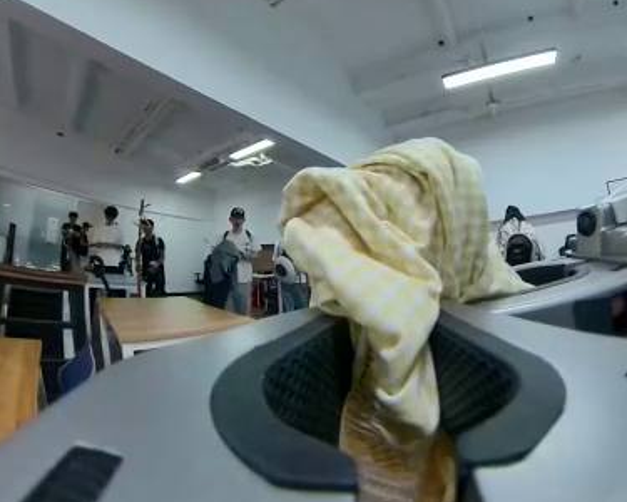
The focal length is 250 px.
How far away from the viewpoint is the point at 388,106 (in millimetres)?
2866

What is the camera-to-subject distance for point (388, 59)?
2112mm

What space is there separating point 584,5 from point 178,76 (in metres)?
3.467

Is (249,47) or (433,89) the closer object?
(249,47)

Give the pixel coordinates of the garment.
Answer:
(385, 265)

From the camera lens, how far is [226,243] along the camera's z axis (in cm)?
206.0

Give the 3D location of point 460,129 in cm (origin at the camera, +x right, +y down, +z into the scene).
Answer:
(200.3, -164.0, 280.4)

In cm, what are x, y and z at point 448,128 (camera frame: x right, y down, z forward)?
(187.0, -169.9, 290.3)

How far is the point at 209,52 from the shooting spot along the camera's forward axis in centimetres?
127.2

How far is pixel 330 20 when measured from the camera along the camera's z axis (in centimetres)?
172.4

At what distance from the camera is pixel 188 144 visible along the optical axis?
454.2 centimetres

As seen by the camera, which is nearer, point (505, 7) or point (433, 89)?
point (505, 7)

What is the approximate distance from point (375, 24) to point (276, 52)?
3.293ft

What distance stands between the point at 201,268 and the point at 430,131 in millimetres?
5773

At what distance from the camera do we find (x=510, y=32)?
1.325 meters

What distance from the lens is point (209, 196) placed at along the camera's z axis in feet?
20.421

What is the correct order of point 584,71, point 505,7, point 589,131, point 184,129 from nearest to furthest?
point 505,7 → point 584,71 → point 589,131 → point 184,129

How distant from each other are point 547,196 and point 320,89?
3.023 m
